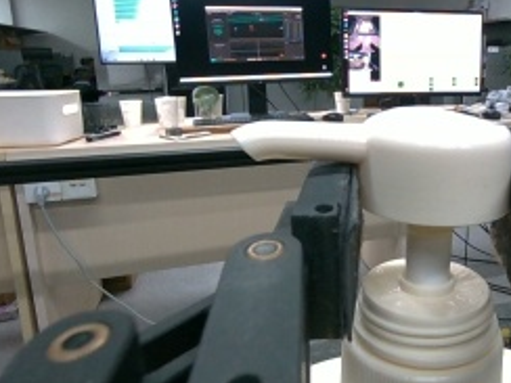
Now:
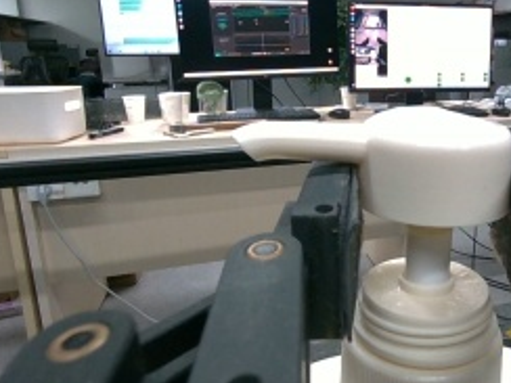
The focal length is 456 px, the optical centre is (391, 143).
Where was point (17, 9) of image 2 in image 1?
[12, 18]
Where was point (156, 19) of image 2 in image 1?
[151, 28]
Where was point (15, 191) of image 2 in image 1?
[13, 193]
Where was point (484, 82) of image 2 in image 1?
[476, 87]
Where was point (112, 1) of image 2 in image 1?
[107, 9]
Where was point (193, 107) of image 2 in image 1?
[189, 112]
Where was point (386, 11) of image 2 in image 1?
[379, 17]
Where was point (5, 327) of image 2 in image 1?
out of view
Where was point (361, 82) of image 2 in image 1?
[355, 87]
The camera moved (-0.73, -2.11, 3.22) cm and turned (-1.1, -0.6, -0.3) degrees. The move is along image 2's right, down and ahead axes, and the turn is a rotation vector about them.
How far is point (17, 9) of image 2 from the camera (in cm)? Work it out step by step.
In image 1: (12, 18)
Lens distortion: too large to triangulate
Estimated depth: about 524.1 cm
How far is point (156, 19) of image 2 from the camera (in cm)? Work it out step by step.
In image 1: (151, 28)
Lens distortion: small
Corrected for the turn = (151, 28) rotated by (1.1, 0.6, 0.3) degrees = (156, 18)
Parallax in y = 18 - 19 = -1 px, too small to triangulate
Estimated depth: about 363.8 cm
